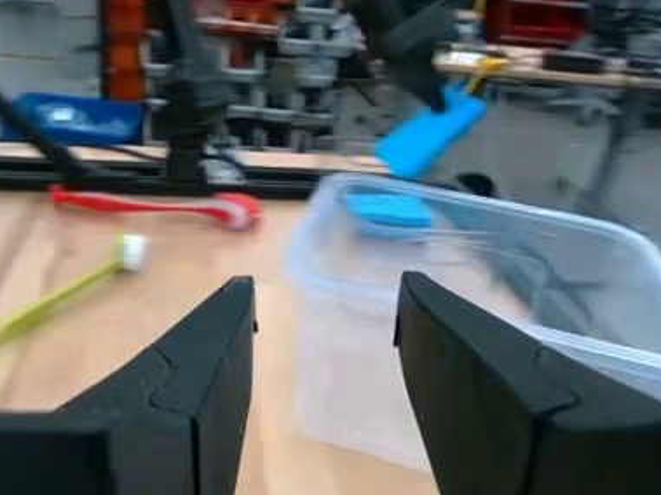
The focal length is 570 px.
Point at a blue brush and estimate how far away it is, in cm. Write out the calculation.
Position in the image: (412, 147)
Opposite edges: (388, 168), (473, 96)
Size in pixels = sqrt((473 - 388)^2 + (168 - 96)^2) = 111 px
Actual size ≈ 11.7 cm
Distance = focal length * actual size / size in pixels = 570 * 11.7 / 111 = 60.1 cm
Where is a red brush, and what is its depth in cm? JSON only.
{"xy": [234, 208], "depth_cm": 68.6}
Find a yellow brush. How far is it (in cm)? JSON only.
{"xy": [129, 257], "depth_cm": 58.0}
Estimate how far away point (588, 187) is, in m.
3.261
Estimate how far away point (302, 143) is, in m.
2.520
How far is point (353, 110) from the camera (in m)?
3.570
